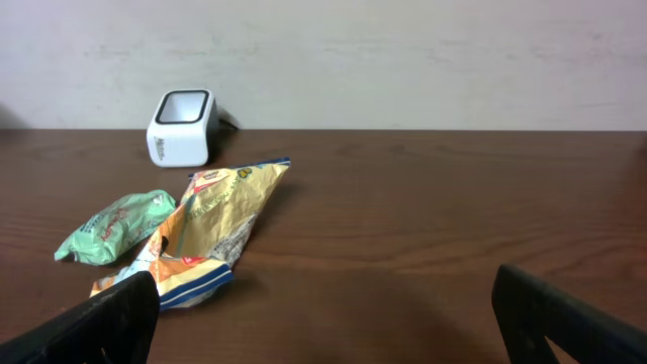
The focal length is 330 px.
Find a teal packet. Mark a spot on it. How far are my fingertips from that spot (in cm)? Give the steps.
Where the fingertips would meet: pixel (319, 301), depth ≈ 9.5 cm
Teal packet: pixel (126, 221), depth ≈ 33.8 cm
Ahead = object depth − fingertip depth = 33.8 − 9.5 = 24.3 cm
Right of the fingertips ≈ -20.1 cm
Down from the fingertips ≈ 0.8 cm
Distance = √(ahead² + right² + down²) = √(24.3² + (-20.1)² + 0.8²) = 31.5 cm
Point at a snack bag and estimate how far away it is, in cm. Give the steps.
Pixel: (205, 226)
Opposite edges: (173, 211), (232, 265)
Span in the image = √((232 − 173)² + (265 − 211)²) = 80 px
Physical span ≈ 7.7 cm
Depth = focal length × physical span ÷ span in the image = 330 × 7.7 ÷ 80 = 31.8 cm
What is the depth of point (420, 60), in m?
0.54
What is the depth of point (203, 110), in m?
0.50
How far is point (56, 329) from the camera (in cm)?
6.1
